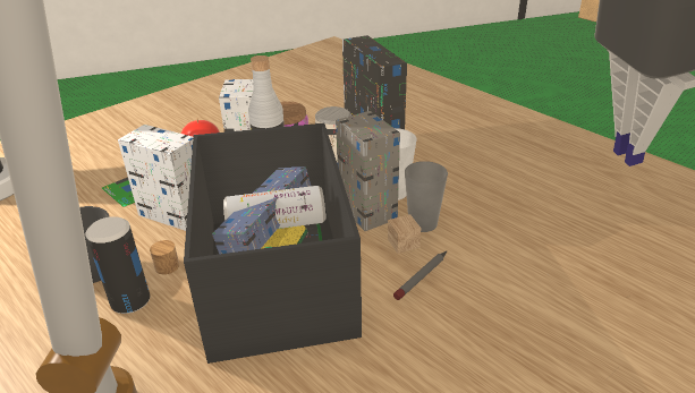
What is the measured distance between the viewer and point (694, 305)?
81.9 cm

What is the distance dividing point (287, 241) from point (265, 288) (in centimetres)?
13.9

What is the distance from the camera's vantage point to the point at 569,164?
114.3cm

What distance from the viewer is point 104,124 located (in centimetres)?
132.1

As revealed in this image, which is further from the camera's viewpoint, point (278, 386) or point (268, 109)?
point (268, 109)

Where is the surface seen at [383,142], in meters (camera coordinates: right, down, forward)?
(0.056, -0.084, 0.906)

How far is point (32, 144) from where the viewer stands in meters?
0.49

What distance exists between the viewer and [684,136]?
2.52m

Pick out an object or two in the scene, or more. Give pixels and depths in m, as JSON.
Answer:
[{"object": "box", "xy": [369, 168], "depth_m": 0.917}, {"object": "marker", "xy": [418, 275], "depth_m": 0.873}, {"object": "cube", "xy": [404, 233], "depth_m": 0.916}, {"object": "card", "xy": [120, 191], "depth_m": 1.098}]

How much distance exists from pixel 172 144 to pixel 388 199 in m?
0.35

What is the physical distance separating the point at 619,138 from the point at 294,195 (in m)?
0.46

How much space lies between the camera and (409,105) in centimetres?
137.3

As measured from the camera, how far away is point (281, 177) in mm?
868

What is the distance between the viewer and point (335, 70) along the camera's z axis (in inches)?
61.06

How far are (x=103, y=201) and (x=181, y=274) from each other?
269 millimetres

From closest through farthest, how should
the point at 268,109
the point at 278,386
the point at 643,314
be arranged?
the point at 278,386 → the point at 643,314 → the point at 268,109

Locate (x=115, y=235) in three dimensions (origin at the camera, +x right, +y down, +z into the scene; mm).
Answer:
(-294, 49, 776)
